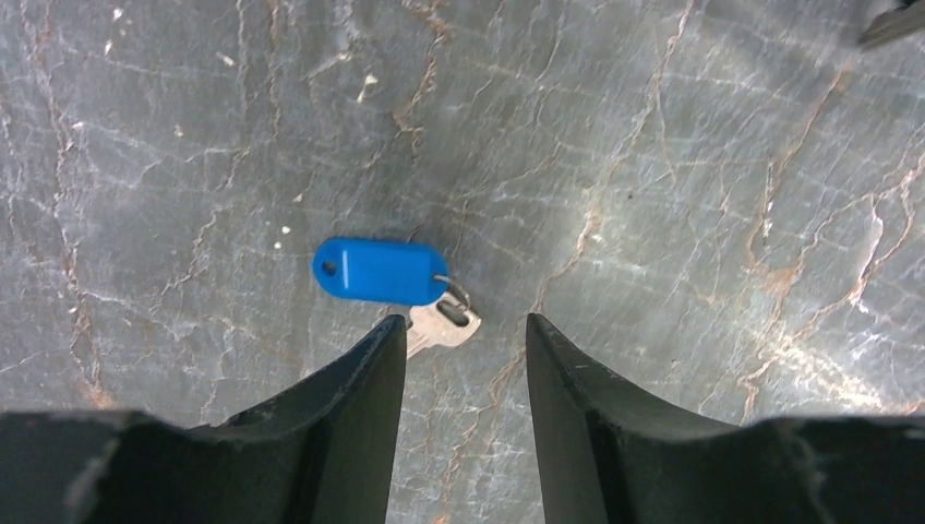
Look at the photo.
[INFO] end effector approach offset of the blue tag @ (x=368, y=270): 2.1 cm
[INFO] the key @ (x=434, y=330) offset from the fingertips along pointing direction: 1.4 cm
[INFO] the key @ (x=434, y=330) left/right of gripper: Left
